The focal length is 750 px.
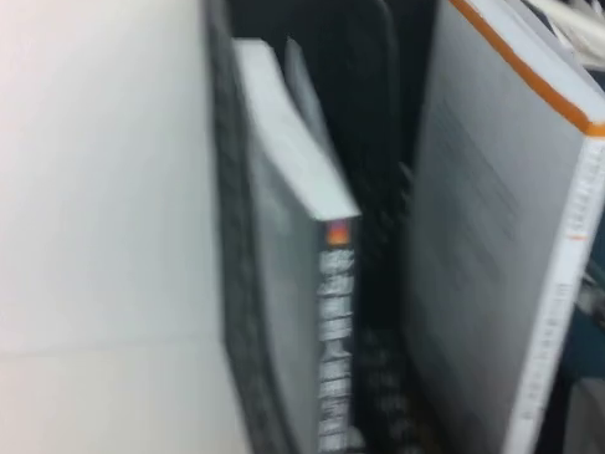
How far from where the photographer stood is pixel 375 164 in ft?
1.429

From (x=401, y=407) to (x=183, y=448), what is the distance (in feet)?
0.524

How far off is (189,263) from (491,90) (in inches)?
11.82

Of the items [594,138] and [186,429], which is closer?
[594,138]

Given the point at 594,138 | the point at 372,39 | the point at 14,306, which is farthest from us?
the point at 14,306

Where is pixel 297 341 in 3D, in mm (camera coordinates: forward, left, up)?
(347, 2, -53)

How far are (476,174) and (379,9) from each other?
0.099 m

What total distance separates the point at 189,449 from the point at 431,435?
176 mm

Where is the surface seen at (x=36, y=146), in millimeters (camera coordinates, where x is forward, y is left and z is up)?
(506, 175, 53)

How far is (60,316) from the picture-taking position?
1.909 feet

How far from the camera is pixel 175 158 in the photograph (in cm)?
53.4

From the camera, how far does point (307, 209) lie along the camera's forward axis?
0.943 ft

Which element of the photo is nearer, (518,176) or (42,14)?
(518,176)

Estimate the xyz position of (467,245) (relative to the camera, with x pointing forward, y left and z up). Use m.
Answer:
(0.400, -0.089, -0.010)

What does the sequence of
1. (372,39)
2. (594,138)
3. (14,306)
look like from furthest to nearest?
(14,306)
(372,39)
(594,138)

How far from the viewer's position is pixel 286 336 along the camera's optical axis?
14.58 inches

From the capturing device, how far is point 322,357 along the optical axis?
31.5 centimetres

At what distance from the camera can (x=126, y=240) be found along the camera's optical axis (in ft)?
1.838

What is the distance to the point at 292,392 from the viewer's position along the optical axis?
37.4 cm

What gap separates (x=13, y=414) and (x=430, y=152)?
1.136 feet

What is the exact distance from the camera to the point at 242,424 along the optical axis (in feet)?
1.783

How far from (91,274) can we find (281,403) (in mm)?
229

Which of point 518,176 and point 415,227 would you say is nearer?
point 518,176
